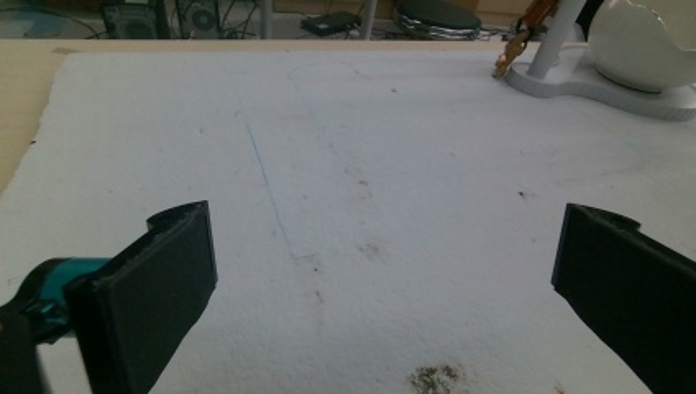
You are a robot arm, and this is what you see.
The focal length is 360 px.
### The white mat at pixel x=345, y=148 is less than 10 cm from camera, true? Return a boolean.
False

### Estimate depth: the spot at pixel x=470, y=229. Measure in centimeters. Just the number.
22.1

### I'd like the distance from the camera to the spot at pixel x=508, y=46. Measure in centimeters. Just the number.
39.0

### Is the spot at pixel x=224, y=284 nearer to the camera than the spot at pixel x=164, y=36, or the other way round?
spot at pixel x=224, y=284

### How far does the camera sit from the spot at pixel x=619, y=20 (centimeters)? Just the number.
37.2

